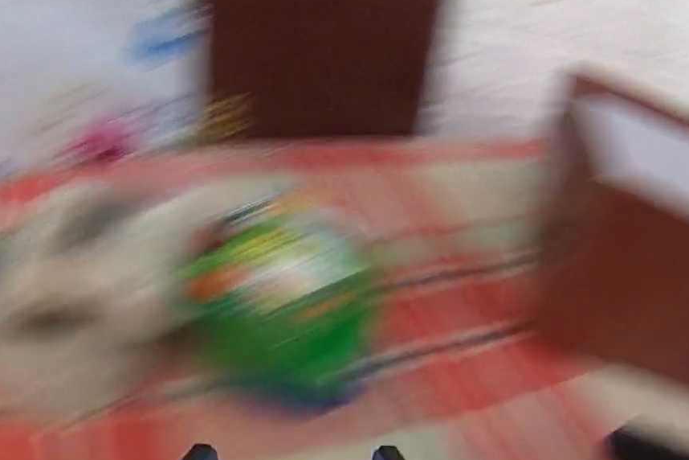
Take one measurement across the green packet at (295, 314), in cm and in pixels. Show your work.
Physical span ≈ 7.5 cm
Edge pixels: (212, 248), (359, 364)
Span in the image = √((359 − 212)² + (364 − 248)²) = 187 px
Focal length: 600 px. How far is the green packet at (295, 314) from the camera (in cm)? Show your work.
Distance from the camera = focal length × physical span / span in the image = 600 × 7.5 / 187 = 24.1 cm
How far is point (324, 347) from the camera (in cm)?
22.8
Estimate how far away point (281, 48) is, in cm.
39.9
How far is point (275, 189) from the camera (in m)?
0.38
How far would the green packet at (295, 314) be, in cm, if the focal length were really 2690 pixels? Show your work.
Distance from the camera = focal length × physical span / span in the image = 2690 × 7.5 / 187 = 107.9 cm
